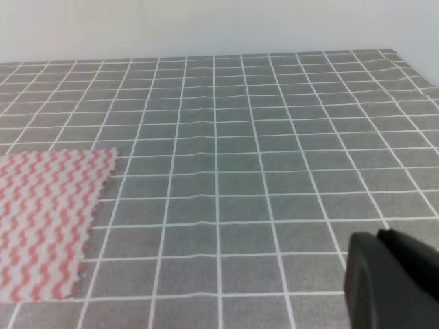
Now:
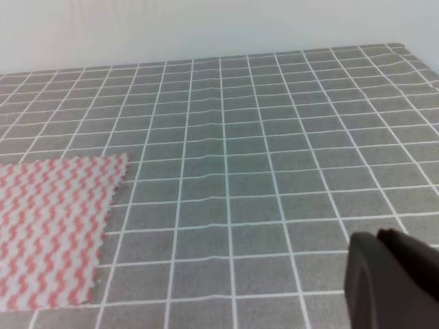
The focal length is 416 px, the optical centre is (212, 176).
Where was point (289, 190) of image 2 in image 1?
[278, 190]
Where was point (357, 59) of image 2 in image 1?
[349, 63]
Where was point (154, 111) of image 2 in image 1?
[146, 106]
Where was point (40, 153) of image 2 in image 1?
[27, 145]
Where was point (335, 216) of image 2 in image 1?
[323, 217]
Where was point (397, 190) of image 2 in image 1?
[385, 194]
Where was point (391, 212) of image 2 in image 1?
[378, 216]
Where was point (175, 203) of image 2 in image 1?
[164, 199]
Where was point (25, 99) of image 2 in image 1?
[14, 89]
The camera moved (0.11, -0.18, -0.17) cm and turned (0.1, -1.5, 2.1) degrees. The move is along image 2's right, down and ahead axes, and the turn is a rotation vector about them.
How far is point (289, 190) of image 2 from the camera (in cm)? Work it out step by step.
In image 1: (278, 190)
Lens distortion: small
Corrected for the turn = (278, 190) rotated by (-0.1, 1.5, -2.1) degrees = (290, 188)
Parallax in y = 188 - 190 = -2 px, too small to triangulate
Depth ~ 40.9 cm
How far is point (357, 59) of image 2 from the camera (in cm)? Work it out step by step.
In image 1: (349, 63)
Lens distortion: small
Corrected for the turn = (349, 63) rotated by (-0.1, 1.5, -2.1) degrees = (357, 58)
Parallax in y = 58 - 59 = -1 px, too small to triangulate
Depth ~ 70.1 cm
